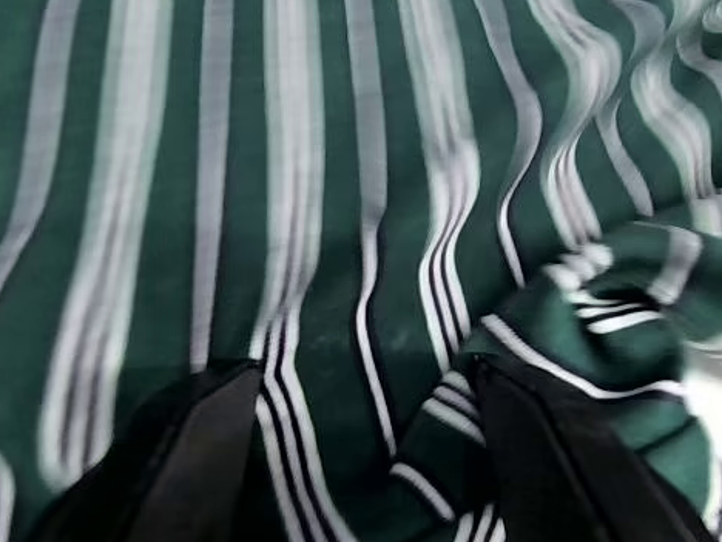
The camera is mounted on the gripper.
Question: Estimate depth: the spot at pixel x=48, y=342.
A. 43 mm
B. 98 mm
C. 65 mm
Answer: B

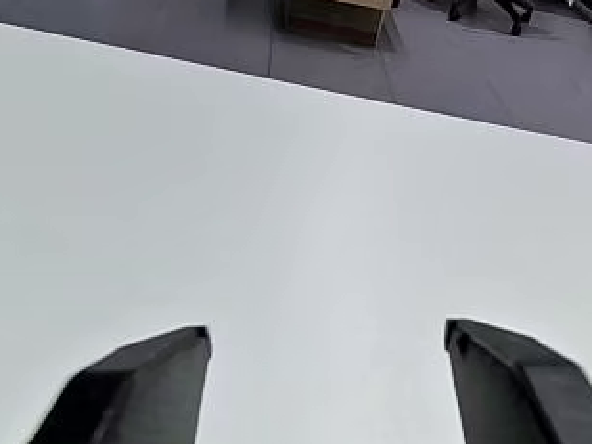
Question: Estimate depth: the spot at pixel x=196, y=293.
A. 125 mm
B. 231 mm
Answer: B

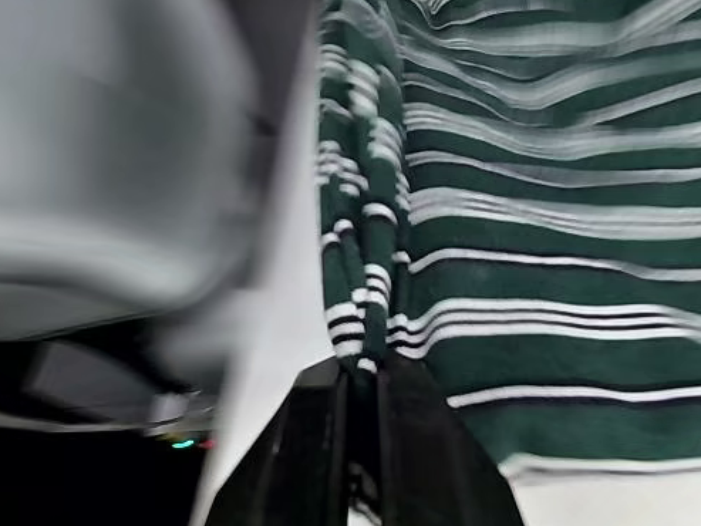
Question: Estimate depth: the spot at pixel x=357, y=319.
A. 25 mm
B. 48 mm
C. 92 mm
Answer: C

